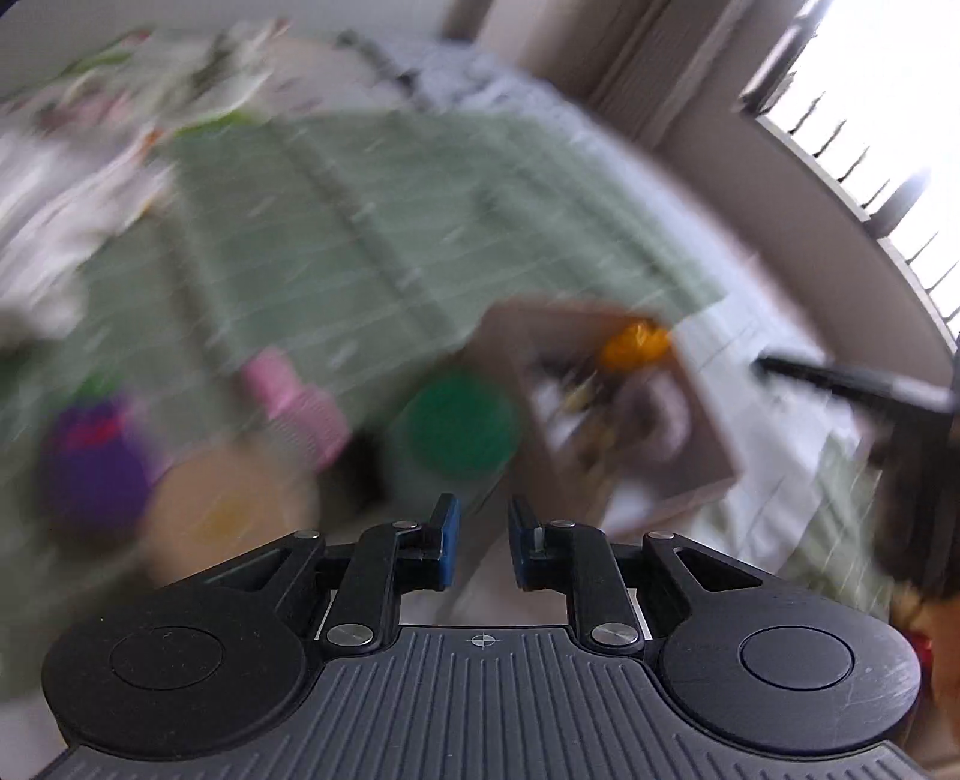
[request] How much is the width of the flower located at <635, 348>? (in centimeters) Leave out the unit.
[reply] 4.1
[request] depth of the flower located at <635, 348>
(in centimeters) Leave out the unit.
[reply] 41.9
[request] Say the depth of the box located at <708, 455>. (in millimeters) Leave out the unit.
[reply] 383
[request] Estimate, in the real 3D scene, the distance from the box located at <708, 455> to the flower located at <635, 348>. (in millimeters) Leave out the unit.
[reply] 126
